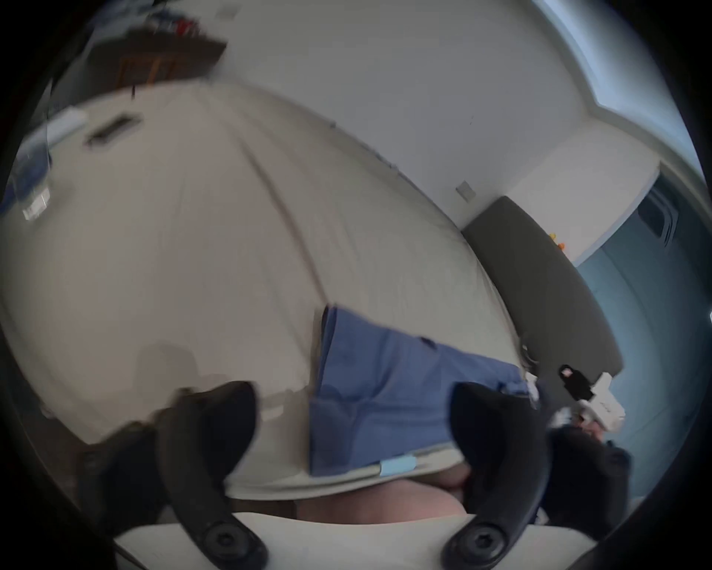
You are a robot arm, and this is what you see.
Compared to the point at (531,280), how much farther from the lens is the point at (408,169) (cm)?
32.6

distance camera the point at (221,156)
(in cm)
22.2

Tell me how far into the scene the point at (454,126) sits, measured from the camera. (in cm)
101.6

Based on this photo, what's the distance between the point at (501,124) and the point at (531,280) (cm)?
107.5

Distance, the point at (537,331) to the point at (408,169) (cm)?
128.7

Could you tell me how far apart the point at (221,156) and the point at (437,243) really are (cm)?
62.6

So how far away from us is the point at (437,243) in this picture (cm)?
65.0

